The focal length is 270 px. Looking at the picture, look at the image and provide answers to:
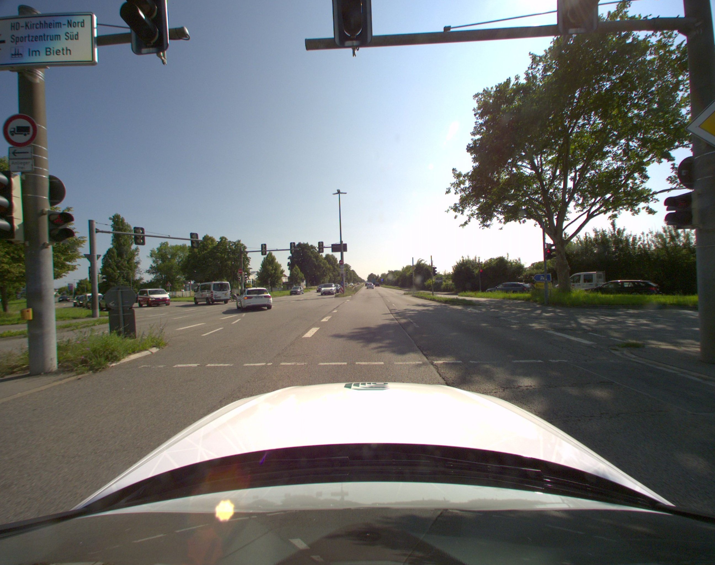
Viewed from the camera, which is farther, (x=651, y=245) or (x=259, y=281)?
(x=259, y=281)

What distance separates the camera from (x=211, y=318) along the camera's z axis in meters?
13.7

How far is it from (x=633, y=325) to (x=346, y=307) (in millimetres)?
12103

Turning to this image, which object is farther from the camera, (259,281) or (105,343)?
(259,281)

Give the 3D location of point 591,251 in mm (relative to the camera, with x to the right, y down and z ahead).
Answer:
(24452, -3129, 28533)

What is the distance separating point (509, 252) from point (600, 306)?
25.8 meters

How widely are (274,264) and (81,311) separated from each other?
4800cm

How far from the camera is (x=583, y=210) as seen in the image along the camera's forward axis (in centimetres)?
1779

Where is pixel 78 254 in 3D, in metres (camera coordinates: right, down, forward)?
(-19.53, -1.79, 18.37)

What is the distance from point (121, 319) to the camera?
6496mm

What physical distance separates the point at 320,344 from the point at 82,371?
4.39 meters

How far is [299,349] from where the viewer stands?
620cm

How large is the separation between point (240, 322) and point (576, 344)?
1103 centimetres

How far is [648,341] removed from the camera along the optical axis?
608 cm

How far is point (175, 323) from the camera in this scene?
39.6 ft

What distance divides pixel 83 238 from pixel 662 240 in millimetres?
46497

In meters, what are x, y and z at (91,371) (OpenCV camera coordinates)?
(-4.97, 1.64, 4.90)

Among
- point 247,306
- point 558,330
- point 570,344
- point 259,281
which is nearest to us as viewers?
point 570,344

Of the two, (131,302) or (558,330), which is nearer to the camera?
(131,302)

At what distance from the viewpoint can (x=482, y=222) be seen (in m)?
23.8

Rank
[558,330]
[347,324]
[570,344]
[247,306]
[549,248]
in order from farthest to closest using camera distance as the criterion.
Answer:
[247,306] → [549,248] → [347,324] → [558,330] → [570,344]

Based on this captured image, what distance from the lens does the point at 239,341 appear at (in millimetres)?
7315

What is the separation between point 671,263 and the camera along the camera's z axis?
75.8 feet
